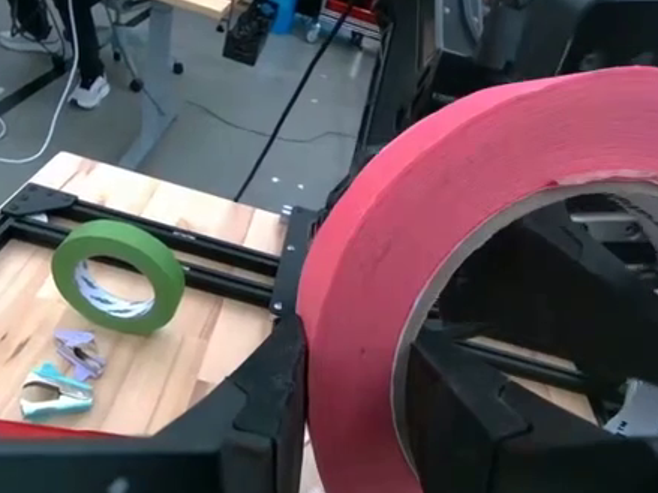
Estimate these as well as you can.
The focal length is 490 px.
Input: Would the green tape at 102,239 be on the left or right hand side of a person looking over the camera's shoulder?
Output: left
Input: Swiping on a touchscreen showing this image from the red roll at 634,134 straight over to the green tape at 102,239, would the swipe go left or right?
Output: left
